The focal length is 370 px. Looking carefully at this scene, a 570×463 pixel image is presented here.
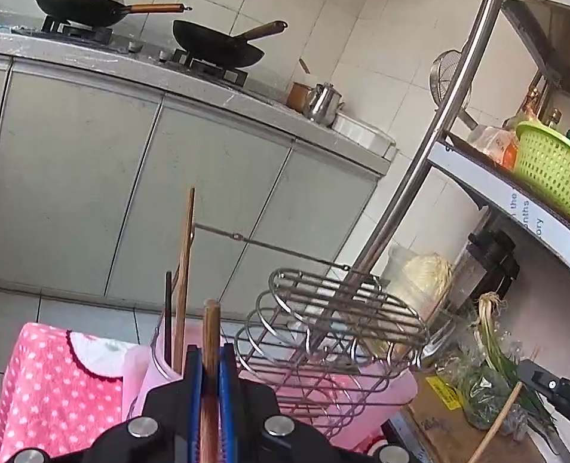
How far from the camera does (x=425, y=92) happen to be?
1.174 metres

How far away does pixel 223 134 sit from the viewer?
3.177ft

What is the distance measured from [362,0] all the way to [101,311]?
5.713ft

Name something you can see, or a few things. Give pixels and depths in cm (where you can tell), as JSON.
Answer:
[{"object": "pink tray", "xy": [400, 391], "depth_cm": 33.7}, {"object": "green basket", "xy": [561, 169]}, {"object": "metal wire dish rack", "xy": [328, 331]}, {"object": "pink dotted tablecloth", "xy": [54, 396], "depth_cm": 30.2}, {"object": "clear utensil holder", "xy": [164, 361]}, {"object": "wooden chopstick", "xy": [209, 456]}]

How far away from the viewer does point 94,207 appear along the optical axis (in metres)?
0.909

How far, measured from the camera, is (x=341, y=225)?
132.2cm

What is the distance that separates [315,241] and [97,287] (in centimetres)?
75.7

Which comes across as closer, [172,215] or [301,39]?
[172,215]

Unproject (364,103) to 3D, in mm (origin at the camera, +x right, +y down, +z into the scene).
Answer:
(336, -519, 1421)

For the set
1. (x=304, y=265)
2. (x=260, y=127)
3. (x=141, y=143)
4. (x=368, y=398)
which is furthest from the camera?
(x=304, y=265)

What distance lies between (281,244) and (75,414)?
982 millimetres

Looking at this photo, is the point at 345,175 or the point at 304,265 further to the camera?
the point at 304,265

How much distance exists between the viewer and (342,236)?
1.357 meters

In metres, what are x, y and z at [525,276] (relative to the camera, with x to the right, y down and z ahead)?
(0.606, 0.092, 0.770)

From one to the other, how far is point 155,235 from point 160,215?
0.214 feet

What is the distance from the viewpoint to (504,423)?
0.567 meters

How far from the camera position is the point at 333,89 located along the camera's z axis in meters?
1.309

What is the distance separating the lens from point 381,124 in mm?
1331
